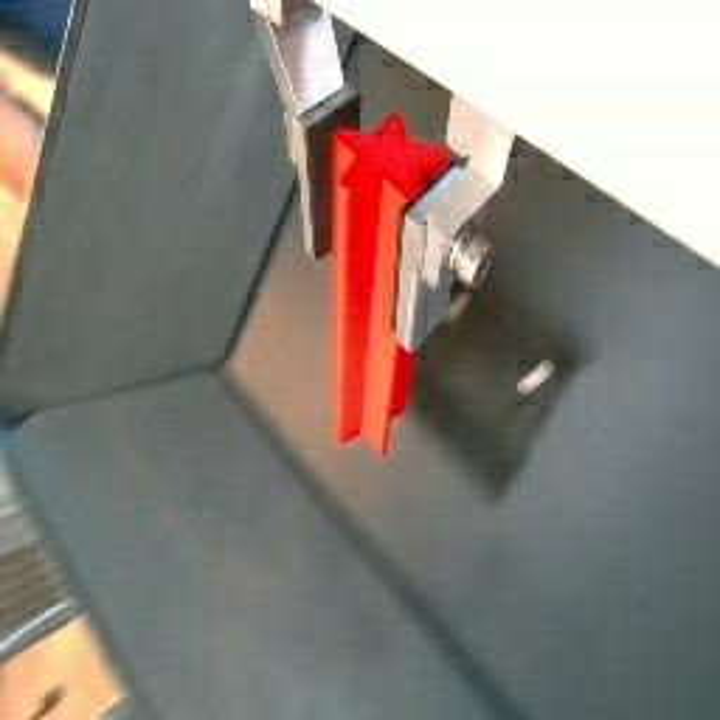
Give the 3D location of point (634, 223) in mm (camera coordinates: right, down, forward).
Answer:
(207, -75, 319)

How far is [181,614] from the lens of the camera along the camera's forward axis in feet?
1.291

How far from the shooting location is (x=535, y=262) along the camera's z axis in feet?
1.147

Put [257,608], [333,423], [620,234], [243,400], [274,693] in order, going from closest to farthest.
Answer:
1. [620,234]
2. [274,693]
3. [257,608]
4. [333,423]
5. [243,400]

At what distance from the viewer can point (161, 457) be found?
17.89 inches

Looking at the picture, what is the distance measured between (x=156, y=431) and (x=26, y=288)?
0.161 m

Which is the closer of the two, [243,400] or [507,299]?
[507,299]

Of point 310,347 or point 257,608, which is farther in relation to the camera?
point 310,347

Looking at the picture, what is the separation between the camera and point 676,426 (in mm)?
313

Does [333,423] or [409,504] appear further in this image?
[333,423]

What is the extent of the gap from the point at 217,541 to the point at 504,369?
0.290 metres

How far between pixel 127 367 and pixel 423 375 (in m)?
0.323

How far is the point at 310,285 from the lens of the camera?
443 mm

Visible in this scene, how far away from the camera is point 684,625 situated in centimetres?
31.7

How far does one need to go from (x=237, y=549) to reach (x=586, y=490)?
0.309m

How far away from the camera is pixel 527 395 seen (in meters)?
0.351

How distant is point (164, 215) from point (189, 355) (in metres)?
0.119

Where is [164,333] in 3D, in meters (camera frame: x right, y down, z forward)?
(-0.202, -0.021, 0.471)

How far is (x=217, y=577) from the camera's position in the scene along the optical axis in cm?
40.7

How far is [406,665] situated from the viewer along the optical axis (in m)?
0.384

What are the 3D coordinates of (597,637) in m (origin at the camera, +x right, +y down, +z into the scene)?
(0.194, 0.164, 0.343)

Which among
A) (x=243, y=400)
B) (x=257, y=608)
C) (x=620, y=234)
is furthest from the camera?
(x=243, y=400)

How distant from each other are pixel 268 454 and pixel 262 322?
10.6 cm
